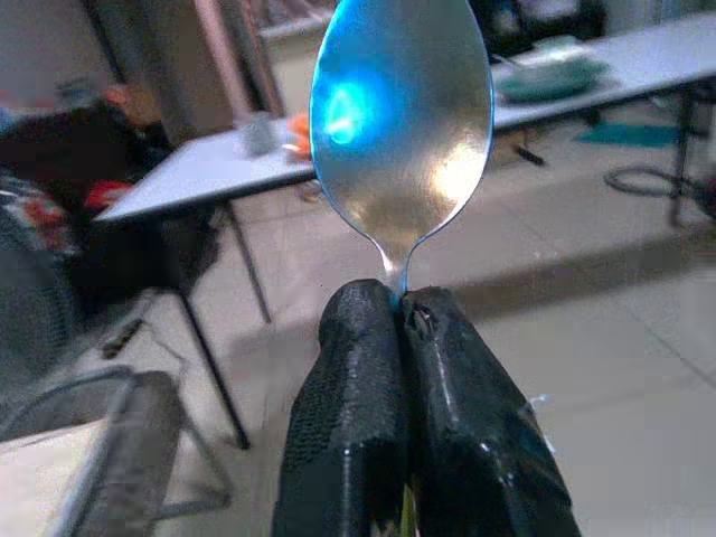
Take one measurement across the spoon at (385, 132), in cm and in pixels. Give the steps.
Real size ≈ 4.6 cm
Edge pixels: (310, 132), (491, 132)
Apparent size = 491 − 310 = 181 px
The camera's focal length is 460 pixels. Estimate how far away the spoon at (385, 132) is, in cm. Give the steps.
Distance = focal length × real size ÷ apparent size = 460 × 4.6 ÷ 181 = 11.7 cm
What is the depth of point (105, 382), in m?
0.799
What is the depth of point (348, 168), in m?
0.115
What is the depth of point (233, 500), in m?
0.958
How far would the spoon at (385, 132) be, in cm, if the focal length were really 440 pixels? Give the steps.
Distance = focal length × real size ÷ apparent size = 440 × 4.6 ÷ 181 = 11.2 cm
